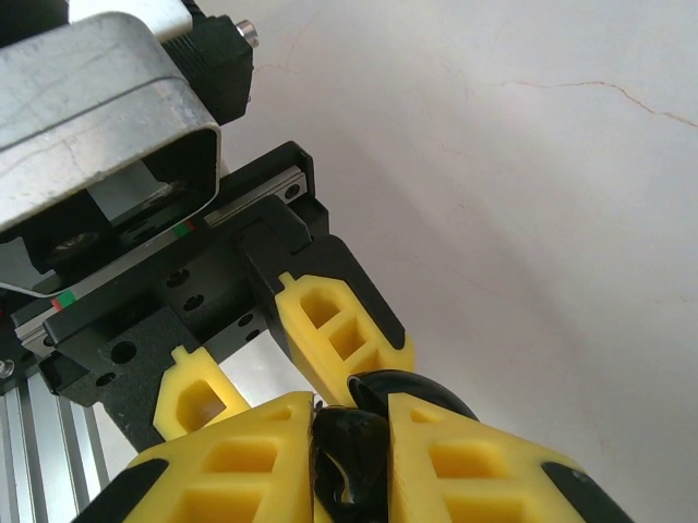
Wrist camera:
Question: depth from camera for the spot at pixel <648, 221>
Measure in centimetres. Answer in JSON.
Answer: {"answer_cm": 24.2}

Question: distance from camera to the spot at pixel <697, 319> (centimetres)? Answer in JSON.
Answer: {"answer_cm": 21.5}

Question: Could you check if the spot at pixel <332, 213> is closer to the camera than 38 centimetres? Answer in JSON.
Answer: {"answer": true}

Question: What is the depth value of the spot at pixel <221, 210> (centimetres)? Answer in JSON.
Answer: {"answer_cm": 13.0}

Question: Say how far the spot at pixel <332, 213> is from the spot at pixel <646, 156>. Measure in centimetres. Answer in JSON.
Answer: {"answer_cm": 20.0}

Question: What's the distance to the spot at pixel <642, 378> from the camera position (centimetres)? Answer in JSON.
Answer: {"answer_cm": 21.1}

